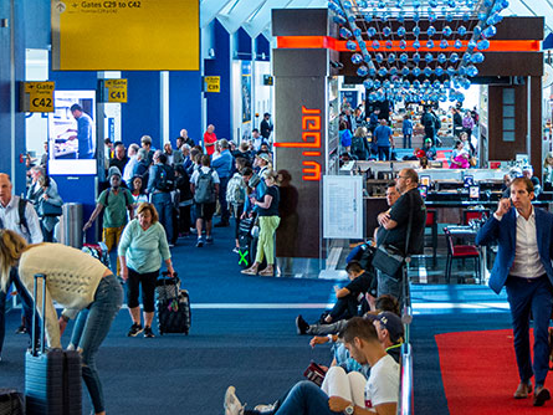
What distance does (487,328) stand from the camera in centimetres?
1172

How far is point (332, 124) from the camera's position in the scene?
18.9m

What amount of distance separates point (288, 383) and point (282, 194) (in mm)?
7797

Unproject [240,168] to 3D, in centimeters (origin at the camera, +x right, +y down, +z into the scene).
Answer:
(-54, -59, 1816)

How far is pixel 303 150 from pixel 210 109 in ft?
47.0

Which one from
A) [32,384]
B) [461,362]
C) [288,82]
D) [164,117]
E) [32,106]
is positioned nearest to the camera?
[32,384]

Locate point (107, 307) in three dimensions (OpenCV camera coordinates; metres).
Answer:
(-0.97, 0.57, 7.09)

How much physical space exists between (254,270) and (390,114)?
26.0m

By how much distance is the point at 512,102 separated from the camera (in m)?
27.6

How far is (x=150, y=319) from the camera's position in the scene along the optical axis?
11520 millimetres

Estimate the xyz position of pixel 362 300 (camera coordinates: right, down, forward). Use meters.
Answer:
(0.79, 0.86, 11.06)

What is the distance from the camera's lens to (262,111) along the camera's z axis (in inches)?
1498

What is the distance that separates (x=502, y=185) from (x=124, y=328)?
7.86 meters

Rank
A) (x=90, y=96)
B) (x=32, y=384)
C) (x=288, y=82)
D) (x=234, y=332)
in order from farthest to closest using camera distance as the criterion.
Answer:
1. (x=90, y=96)
2. (x=288, y=82)
3. (x=234, y=332)
4. (x=32, y=384)

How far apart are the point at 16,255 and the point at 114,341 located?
413 cm

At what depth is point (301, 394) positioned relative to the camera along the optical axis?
6.11 m

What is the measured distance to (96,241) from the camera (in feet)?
58.7

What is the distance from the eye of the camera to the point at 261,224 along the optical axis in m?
16.0

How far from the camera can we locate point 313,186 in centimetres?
1704

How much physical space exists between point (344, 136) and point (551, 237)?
19988 millimetres

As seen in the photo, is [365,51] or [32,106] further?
[365,51]

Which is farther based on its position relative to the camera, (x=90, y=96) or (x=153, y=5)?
(x=90, y=96)

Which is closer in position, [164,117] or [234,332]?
[234,332]
